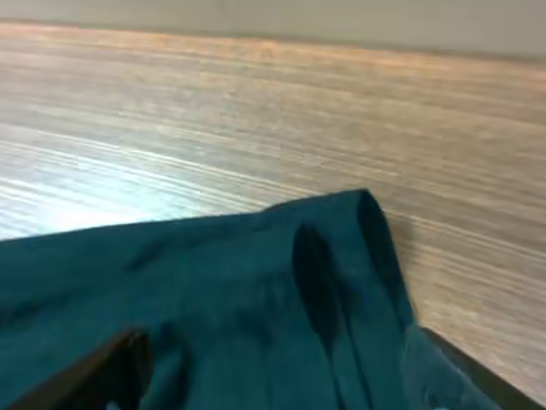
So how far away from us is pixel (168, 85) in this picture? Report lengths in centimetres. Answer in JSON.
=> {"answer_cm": 27.2}
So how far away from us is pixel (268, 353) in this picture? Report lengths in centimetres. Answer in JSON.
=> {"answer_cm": 18.8}
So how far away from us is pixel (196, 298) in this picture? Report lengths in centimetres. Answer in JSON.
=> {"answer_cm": 20.4}
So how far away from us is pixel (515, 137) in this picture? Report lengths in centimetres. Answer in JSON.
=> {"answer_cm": 20.3}
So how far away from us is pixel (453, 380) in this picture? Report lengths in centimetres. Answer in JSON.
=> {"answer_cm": 7.1}
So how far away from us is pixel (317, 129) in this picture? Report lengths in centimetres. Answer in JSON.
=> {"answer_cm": 23.2}
